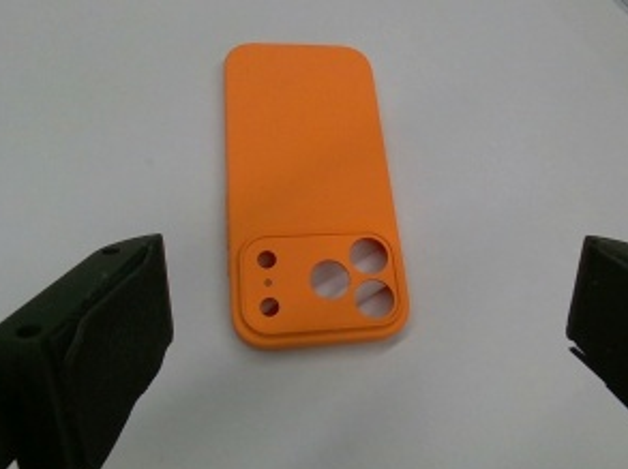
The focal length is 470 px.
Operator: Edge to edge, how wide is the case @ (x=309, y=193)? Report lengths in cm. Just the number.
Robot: 7.5
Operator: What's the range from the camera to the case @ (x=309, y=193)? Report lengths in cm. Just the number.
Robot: 21.0
